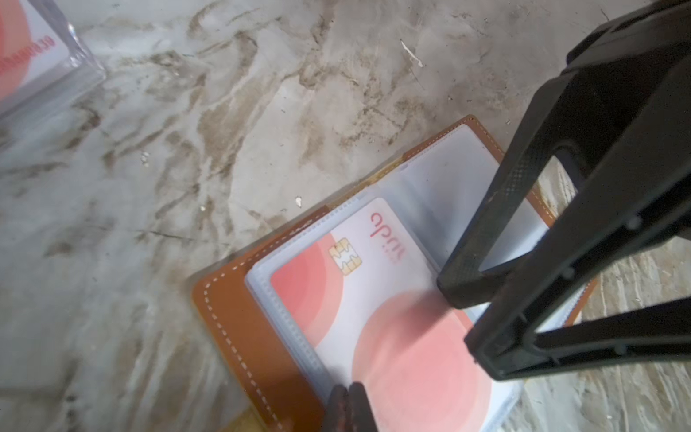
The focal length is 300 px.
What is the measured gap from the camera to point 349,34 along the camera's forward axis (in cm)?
16.7

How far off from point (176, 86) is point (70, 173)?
0.050 m

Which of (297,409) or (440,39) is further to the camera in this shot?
(440,39)

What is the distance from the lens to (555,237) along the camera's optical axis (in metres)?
0.070

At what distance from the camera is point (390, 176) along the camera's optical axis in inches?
5.20

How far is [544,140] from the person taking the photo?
99 mm

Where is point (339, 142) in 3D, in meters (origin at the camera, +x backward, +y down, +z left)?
(-0.141, -0.031, 0.003)

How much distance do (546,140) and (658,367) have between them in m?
0.139

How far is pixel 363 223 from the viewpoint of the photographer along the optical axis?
11.7 centimetres

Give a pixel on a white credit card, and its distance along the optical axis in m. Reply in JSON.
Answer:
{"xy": [387, 322], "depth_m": 0.106}

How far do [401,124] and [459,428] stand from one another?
125mm

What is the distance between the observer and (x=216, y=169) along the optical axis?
0.121m

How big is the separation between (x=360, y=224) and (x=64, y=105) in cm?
11.7

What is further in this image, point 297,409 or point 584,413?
point 584,413

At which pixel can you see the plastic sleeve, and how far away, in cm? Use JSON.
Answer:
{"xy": [282, 322], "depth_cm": 9.9}

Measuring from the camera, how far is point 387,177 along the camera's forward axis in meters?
0.132

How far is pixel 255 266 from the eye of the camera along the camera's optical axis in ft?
0.338

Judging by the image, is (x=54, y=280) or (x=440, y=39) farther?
(x=440, y=39)

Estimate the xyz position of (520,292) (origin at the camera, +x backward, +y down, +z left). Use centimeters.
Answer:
(-7.3, 1.8, -4.3)
